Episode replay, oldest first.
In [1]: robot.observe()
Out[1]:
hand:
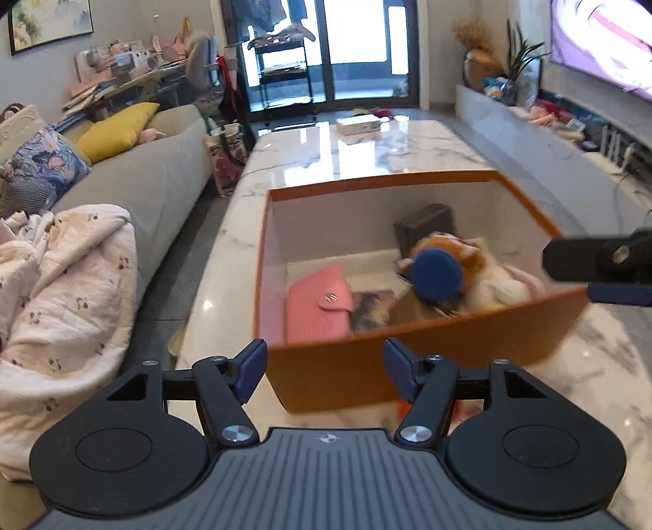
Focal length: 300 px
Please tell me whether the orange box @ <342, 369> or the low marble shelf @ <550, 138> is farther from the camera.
The low marble shelf.

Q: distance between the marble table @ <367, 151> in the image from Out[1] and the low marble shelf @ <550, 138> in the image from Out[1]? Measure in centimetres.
Approximately 119.0 centimeters.

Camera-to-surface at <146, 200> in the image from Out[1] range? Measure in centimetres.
Approximately 82.3 centimeters.

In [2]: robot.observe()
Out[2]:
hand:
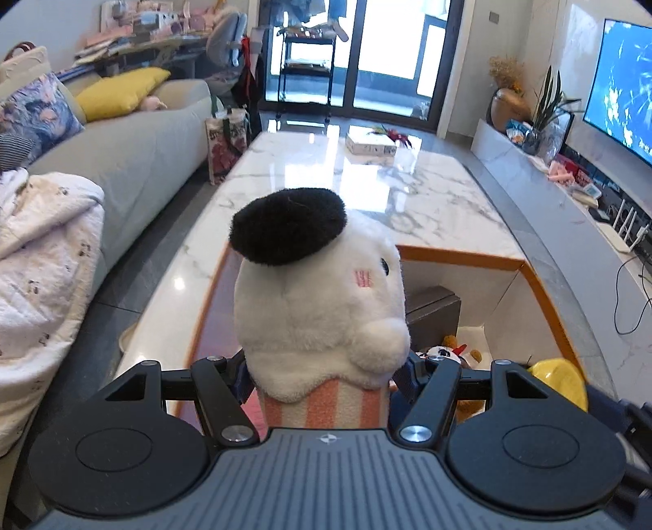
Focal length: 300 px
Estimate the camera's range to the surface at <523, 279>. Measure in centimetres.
Approximately 27.0 centimeters.

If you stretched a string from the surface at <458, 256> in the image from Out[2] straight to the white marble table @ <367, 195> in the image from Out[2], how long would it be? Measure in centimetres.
Approximately 32.6 centimeters.

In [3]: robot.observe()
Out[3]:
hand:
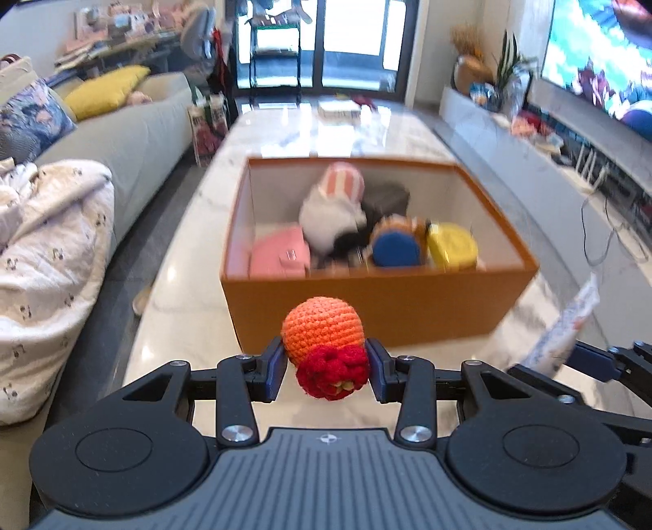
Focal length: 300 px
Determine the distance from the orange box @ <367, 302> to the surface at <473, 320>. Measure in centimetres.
Approximately 13.1 centimeters.

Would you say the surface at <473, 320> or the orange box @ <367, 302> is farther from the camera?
The surface at <473, 320>.

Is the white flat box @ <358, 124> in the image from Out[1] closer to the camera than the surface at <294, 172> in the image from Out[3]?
No.

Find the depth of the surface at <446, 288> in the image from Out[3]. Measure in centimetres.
Approximately 24.4 centimeters.

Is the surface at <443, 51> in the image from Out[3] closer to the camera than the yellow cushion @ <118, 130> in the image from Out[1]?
No.

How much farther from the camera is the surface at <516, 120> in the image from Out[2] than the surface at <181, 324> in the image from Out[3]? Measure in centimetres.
132.6 centimeters.

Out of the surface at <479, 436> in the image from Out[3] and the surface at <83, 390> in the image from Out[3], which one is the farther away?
The surface at <83, 390> in the image from Out[3].

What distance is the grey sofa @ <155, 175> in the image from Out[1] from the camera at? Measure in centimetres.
Approximately 89.7 centimeters.

